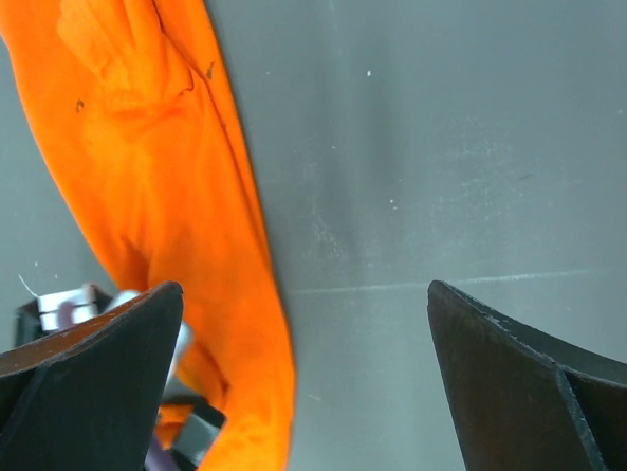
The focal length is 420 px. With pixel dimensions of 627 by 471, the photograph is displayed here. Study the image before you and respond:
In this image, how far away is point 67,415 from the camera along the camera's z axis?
7.9 centimetres

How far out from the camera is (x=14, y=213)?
0.35 m

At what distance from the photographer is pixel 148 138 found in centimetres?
28.5

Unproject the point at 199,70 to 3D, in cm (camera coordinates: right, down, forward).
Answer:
(-7.7, -11.1, 27.7)

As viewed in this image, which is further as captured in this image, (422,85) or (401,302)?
(401,302)

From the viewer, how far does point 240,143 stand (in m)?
0.28

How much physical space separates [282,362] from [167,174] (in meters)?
0.16

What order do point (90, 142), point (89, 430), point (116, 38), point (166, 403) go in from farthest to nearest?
point (166, 403) > point (90, 142) > point (116, 38) > point (89, 430)

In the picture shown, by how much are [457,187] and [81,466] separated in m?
0.24

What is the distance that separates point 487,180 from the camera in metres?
0.26

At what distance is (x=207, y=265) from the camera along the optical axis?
305 millimetres

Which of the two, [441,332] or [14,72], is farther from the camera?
[14,72]

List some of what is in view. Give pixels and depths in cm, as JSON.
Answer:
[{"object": "shirt", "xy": [157, 166], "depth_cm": 29.3}]

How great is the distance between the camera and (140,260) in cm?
31.6

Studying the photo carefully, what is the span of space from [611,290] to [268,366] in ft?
0.79

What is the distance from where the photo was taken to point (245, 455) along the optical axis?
1.116 feet

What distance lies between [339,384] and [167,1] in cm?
29.8

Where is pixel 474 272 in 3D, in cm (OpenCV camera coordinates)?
(10.8, 2.5, 27.9)
